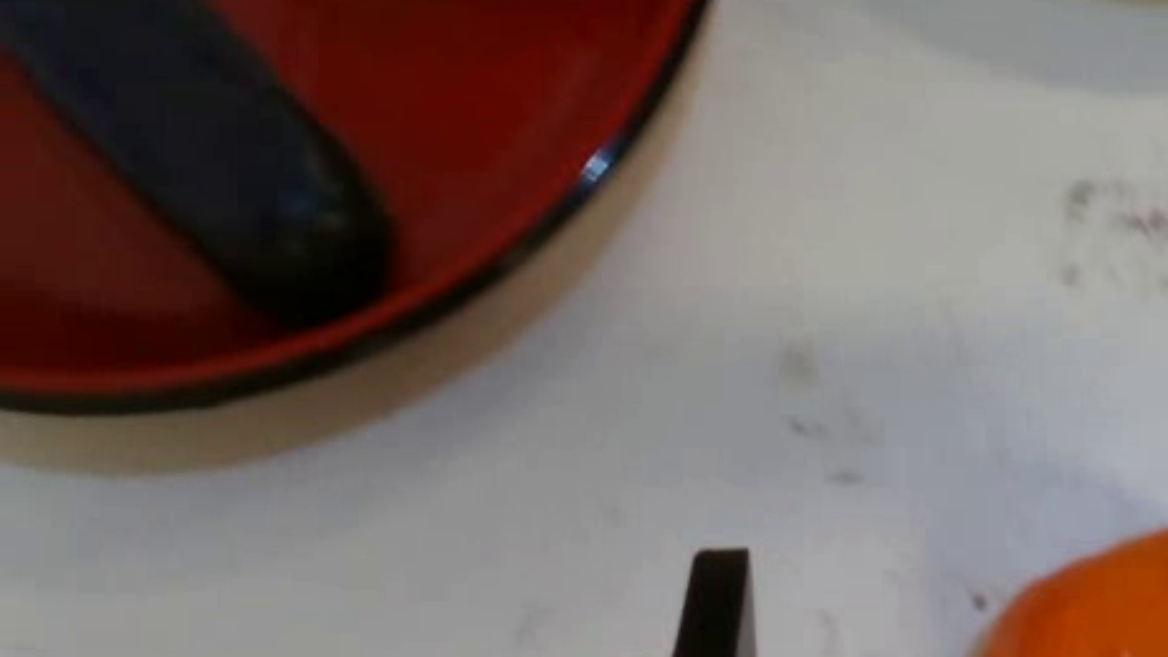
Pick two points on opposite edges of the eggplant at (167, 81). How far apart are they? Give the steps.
True size ≈ 3.5 cm
Endpoints: (93, 156), (225, 24)
Size in the image = √((225 - 93)² + (156 - 24)²) = 187 px
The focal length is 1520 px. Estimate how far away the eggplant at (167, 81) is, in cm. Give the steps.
Distance = focal length × true size / size in the image = 1520 × 3.5 / 187 = 28.4 cm
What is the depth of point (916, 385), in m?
0.32
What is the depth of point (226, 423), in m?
0.32
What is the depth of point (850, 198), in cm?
32.8
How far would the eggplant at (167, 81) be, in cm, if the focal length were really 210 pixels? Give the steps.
Distance = focal length × true size / size in the image = 210 × 3.5 / 187 = 3.9 cm
